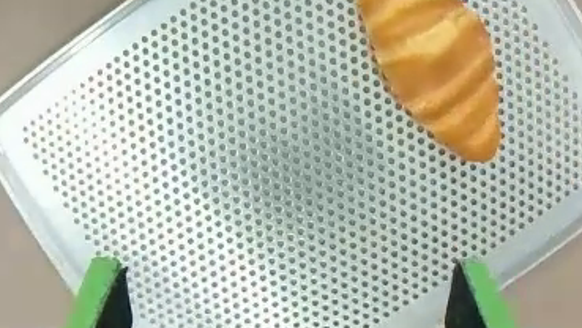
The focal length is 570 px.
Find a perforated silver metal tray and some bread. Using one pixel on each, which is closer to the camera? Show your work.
Perforated silver metal tray: pixel (215, 139), depth: about 38.1 cm
Bread: pixel (432, 48), depth: about 32.1 cm
Comparison: 32.1 < 38.1
Answer: bread
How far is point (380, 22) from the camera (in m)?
0.336
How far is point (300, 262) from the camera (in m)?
0.382
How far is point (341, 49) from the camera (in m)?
0.374
